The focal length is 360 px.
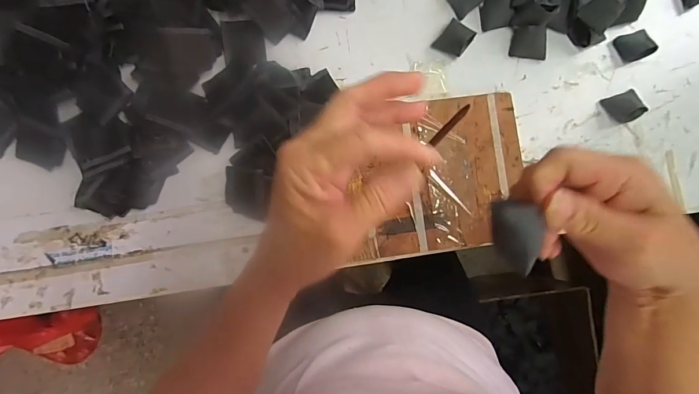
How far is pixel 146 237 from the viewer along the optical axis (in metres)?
0.417

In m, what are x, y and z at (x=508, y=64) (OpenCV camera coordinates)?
(0.201, -0.168, 0.452)

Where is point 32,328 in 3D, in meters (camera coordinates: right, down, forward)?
(-0.768, 0.319, 0.867)

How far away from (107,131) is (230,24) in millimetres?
188

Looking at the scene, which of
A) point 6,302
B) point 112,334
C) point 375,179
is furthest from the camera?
point 112,334

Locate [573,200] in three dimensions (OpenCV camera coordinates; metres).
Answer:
(0.119, 0.002, 0.191)

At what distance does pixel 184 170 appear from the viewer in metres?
0.420

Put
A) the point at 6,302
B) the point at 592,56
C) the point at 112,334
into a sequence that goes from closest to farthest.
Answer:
the point at 6,302 < the point at 592,56 < the point at 112,334

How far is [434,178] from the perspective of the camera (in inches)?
16.84

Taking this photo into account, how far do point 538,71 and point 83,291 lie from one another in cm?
60.4

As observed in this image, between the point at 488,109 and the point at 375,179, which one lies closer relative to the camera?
the point at 375,179

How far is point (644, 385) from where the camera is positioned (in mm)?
257

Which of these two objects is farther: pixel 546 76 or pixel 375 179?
pixel 546 76

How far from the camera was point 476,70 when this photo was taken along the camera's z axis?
0.448 metres

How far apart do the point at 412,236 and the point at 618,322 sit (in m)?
0.206

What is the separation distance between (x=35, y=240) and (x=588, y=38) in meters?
0.700

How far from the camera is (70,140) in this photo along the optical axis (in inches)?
16.03

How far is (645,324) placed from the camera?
240mm

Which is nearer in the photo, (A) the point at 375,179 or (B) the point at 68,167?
(A) the point at 375,179

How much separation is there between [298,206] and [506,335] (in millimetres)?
1065

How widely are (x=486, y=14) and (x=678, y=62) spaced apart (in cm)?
25.7

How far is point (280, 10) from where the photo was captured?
42.2 centimetres

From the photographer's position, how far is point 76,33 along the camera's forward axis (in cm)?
38.9
